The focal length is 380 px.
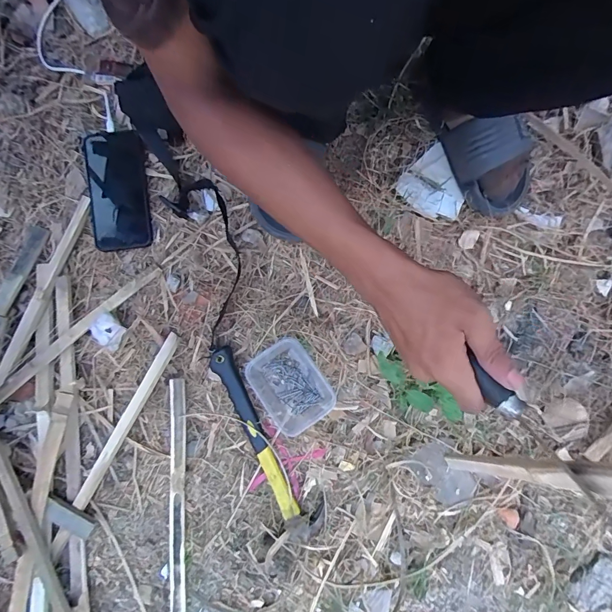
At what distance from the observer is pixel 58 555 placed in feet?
1.646

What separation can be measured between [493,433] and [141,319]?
0.496 metres

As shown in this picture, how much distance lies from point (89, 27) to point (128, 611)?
866 millimetres

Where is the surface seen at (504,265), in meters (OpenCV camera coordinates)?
(0.280, -0.058, 0.536)

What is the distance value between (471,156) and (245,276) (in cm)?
35.3

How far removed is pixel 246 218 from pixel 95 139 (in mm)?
259

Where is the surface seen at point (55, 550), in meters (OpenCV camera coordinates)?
(-0.329, 0.321, 0.499)

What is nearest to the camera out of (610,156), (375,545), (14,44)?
(375,545)

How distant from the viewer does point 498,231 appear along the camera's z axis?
535 mm

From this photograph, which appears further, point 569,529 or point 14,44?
point 14,44

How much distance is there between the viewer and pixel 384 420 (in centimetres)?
50.4

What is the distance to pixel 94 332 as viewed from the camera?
518 mm

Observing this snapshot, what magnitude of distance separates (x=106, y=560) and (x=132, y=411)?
0.205 meters

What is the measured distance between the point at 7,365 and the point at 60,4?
56.8 centimetres

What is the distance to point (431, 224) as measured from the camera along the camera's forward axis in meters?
0.526

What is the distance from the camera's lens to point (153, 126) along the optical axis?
547mm

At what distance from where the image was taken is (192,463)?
50.7cm

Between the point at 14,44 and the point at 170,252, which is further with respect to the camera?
the point at 14,44

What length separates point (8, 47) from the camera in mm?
617

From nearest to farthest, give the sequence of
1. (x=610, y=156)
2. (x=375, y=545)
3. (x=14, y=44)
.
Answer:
1. (x=375, y=545)
2. (x=610, y=156)
3. (x=14, y=44)

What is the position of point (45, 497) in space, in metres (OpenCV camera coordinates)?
(-0.330, 0.242, 0.482)

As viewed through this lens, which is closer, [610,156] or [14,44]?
[610,156]

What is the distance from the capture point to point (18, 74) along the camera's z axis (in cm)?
61.6
